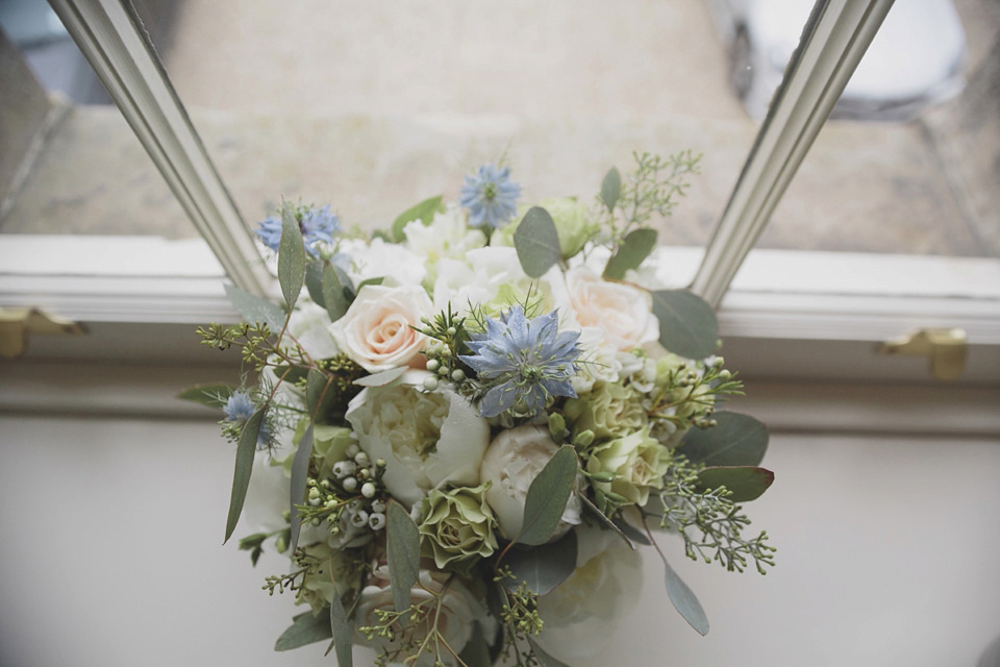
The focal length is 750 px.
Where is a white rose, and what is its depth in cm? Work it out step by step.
Location: (419, 436)
Endpoints: (351, 401), (478, 466)
Apparent size = √((478 − 351)² + (466 − 401)²) = 143 px
Actual size ≈ 7.5 cm
Depth = focal length × actual size / apparent size = 750 × 7.5 / 143 = 39.3 cm
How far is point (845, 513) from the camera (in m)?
0.58
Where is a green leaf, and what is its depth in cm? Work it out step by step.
Location: (243, 469)
Endpoints: (224, 543), (261, 408)
Apparent size = √((261 − 224)² + (543 − 408)²) = 140 px
Actual size ≈ 6.9 cm
Depth = focal length × actual size / apparent size = 750 × 6.9 / 140 = 37.0 cm
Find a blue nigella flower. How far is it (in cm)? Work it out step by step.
Location: (523, 362)
Endpoints: (482, 383), (578, 332)
Apparent size = √((578 − 482)² + (383 − 332)²) = 109 px
Actual size ≈ 5.0 cm
Depth = focal length × actual size / apparent size = 750 × 5.0 / 109 = 34.4 cm
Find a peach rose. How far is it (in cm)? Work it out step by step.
Location: (383, 326)
Endpoints: (344, 352), (429, 298)
Apparent size = √((429 − 344)² + (352 − 298)²) = 101 px
Actual size ≈ 5.3 cm
Depth = focal length × actual size / apparent size = 750 × 5.3 / 101 = 39.4 cm
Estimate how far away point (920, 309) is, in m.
0.59
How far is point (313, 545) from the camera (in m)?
0.41
